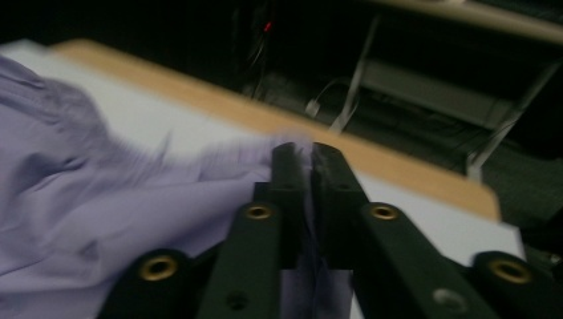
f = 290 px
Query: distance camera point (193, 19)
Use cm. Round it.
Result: That's 134 cm.
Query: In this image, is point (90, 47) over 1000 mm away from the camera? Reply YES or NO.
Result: NO.
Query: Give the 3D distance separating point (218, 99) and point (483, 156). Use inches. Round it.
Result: Around 56 in, point to point.
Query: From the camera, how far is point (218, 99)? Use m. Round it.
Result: Estimated at 0.43 m.
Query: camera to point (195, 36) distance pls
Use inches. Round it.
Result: Roughly 55 in from the viewpoint.
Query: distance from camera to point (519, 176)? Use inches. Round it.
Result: Estimated at 55 in.
